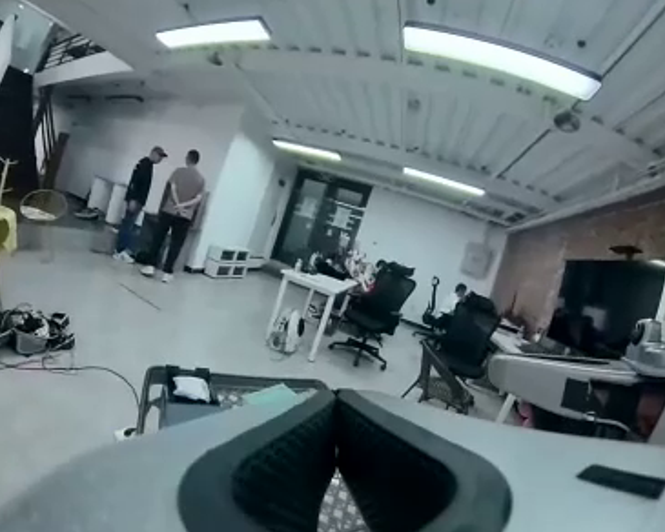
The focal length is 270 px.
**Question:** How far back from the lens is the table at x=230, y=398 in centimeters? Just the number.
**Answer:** 76

